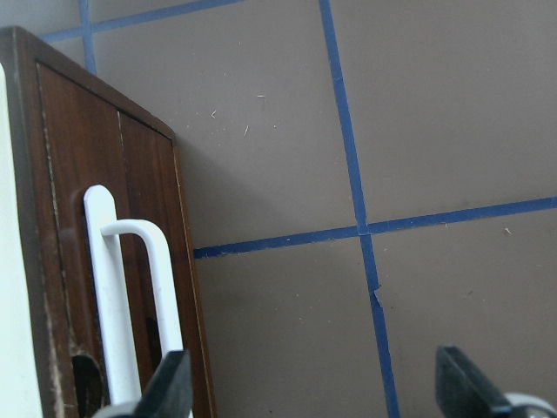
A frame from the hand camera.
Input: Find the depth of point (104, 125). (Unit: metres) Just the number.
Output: 0.25
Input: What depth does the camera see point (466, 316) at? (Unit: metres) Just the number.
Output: 0.35
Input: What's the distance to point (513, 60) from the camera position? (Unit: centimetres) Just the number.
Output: 36
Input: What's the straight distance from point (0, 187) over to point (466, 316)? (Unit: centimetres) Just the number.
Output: 35
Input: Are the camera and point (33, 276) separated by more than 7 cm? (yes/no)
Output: yes
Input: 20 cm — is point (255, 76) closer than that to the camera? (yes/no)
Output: no
